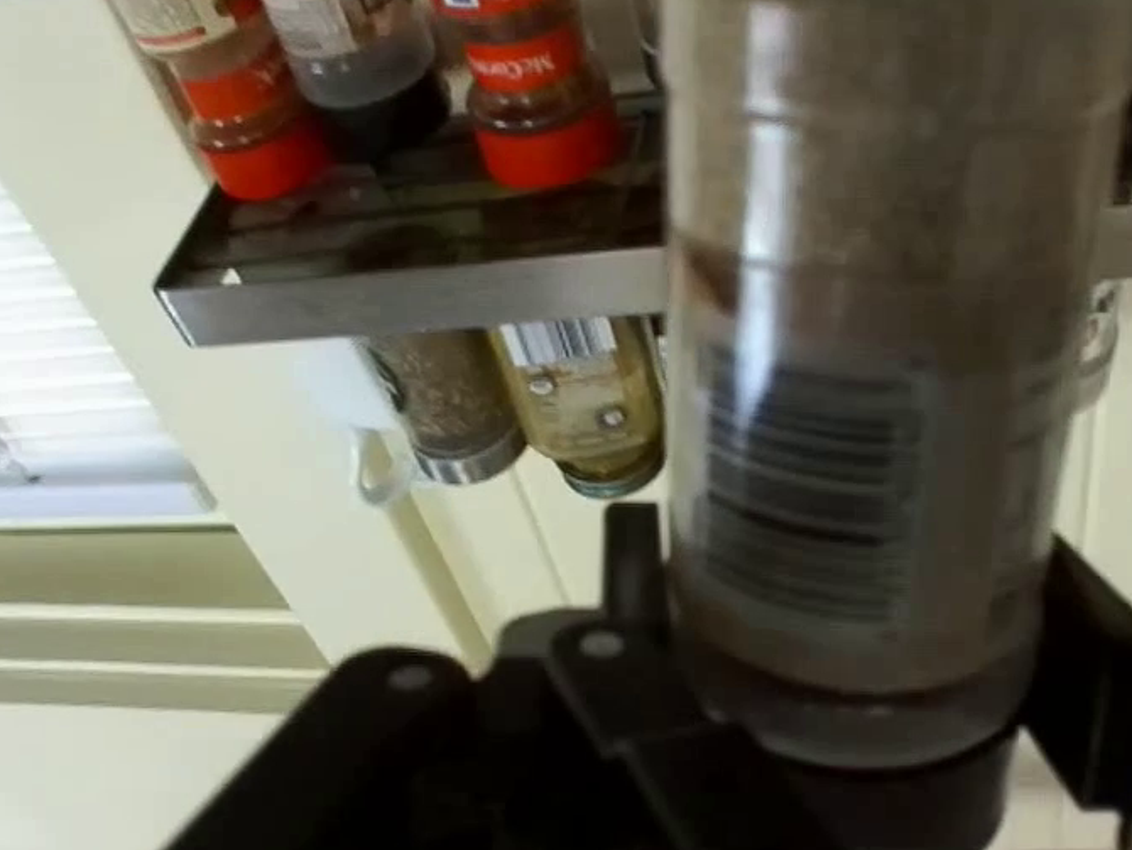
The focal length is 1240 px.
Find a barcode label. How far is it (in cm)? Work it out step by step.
Location: (560, 340)
Edge pixels: (505, 347), (614, 337)
Size in pixels = sqrt((614 - 505)^2 + (347 - 337)^2) = 109 px
Physical size: about 3.6 cm
Depth = focal length * physical size / size in pixels = 1240 * 3.6 / 109 = 41.0 cm
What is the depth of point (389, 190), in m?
0.415
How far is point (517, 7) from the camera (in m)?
0.339
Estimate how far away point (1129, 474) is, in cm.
50.6
